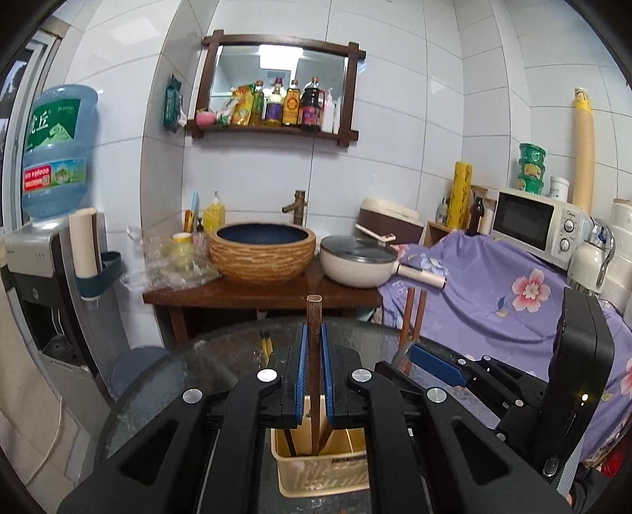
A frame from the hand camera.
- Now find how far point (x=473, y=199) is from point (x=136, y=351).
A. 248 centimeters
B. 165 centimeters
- B
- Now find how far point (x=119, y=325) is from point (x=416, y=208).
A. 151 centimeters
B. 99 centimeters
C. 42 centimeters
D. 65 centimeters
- A
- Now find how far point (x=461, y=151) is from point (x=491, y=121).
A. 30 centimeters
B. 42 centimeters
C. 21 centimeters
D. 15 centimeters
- A
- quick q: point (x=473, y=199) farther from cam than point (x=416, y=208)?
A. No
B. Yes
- A
